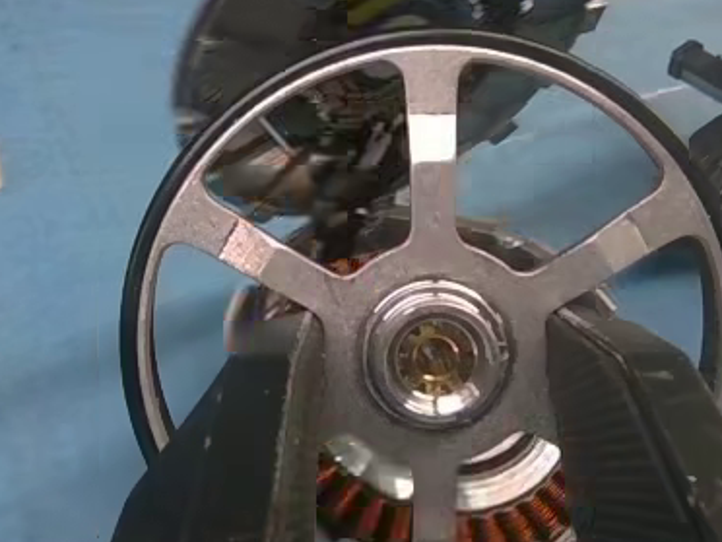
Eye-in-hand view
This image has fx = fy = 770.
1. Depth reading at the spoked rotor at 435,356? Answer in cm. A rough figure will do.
9 centimeters
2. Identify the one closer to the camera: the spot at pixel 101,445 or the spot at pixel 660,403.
the spot at pixel 660,403
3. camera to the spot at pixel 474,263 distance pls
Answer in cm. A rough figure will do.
9 centimeters
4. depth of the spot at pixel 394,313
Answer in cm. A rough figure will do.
9 centimeters
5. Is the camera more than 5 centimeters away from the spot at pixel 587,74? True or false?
true
